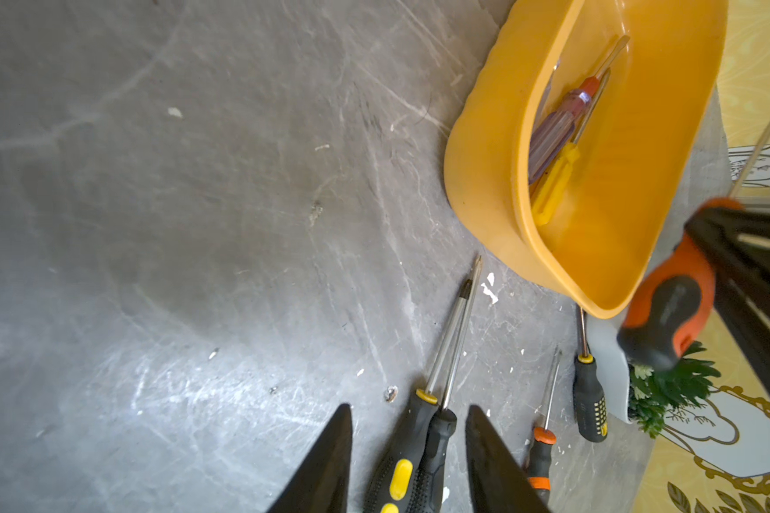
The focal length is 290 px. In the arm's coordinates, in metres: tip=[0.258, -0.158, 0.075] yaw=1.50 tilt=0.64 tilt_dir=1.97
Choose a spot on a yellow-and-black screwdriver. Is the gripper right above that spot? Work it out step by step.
Yellow-and-black screwdriver: at (389, 490)
Spot straight below the gripper: (329, 335)
Error right in the picture ≈ 0.023 m
Error up in the picture ≈ -0.089 m
Picture right, in the arm's axes = (cos(yaw), sin(yaw)) = (cos(1.50), sin(1.50)) = (0.071, 0.997)
Picture up, in the arm's axes = (-sin(yaw), cos(yaw)) = (-0.997, 0.071)
Move = error right × picture right + error up × picture up = 0.023 × (0.071, 0.997) + (-0.089) × (-0.997, 0.071) = (0.090, 0.017) m
Goal = tip + move = (0.258, -0.158) + (0.090, 0.017) = (0.348, -0.141) m
Distance to move = √(0.090² + 0.017²) = 0.092 m
Lined up (within 0.02 m)? 0.092 ≥ 0.02, so no
